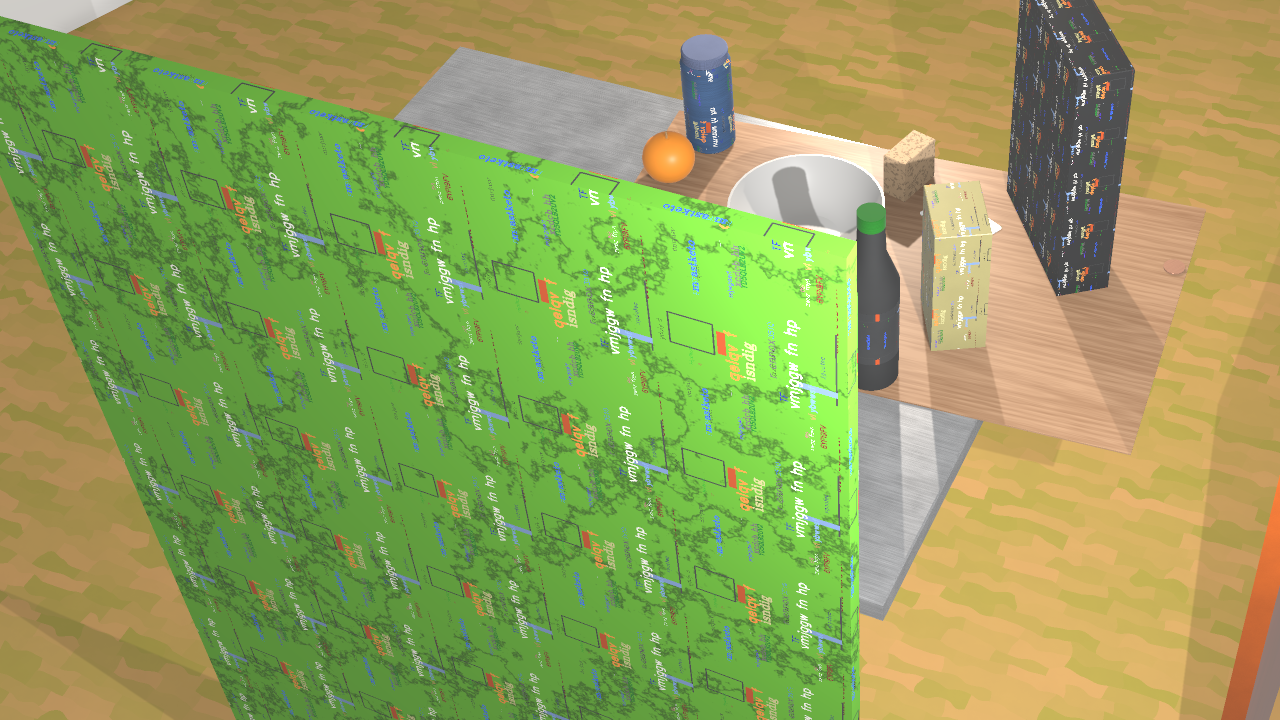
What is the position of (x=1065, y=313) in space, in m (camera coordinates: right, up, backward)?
(0.477, 0.052, -2.062)

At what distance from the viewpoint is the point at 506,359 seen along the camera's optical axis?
1636 mm

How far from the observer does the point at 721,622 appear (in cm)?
176.5

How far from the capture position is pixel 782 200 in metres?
2.22

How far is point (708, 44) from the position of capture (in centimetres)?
223.3

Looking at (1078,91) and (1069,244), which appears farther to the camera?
(1069,244)

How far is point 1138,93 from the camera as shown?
351.5 centimetres

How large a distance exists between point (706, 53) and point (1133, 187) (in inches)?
54.10

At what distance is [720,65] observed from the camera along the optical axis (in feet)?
7.29

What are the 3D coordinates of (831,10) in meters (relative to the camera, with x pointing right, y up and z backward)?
(0.395, 0.720, -3.794)

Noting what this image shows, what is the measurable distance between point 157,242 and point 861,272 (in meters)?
0.70

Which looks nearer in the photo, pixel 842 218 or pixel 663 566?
pixel 663 566

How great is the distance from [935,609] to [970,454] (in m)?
0.31

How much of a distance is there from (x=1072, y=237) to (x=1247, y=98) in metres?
1.64

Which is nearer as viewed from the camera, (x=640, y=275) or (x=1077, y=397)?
(x=640, y=275)

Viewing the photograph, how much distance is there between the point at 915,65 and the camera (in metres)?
3.64

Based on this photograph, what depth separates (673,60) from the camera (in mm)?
3721
